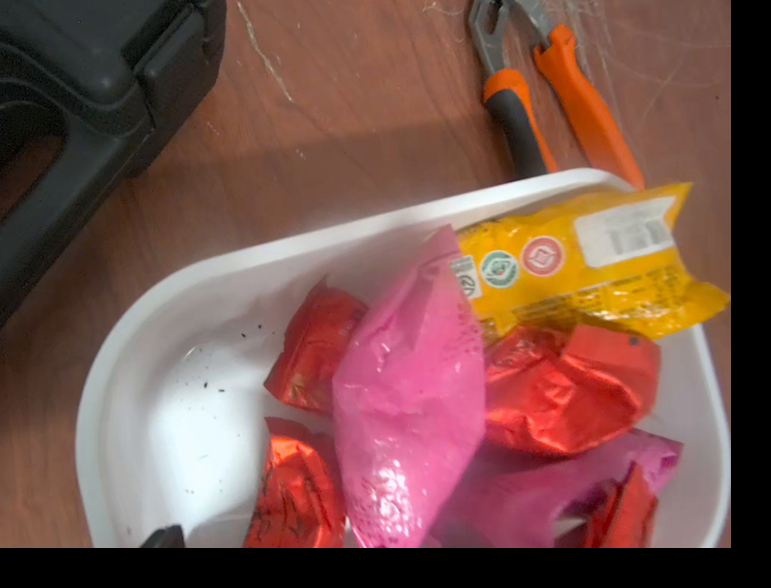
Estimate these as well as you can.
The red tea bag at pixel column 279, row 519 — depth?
Roughly 5.7 inches
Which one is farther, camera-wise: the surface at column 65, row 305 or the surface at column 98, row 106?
The surface at column 65, row 305
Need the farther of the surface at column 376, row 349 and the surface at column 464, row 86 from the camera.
The surface at column 464, row 86
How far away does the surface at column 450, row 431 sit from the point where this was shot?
Roughly 5.4 inches
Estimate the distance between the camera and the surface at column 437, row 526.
Roughly 6.2 inches
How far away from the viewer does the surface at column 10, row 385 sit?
Roughly 5.4 inches
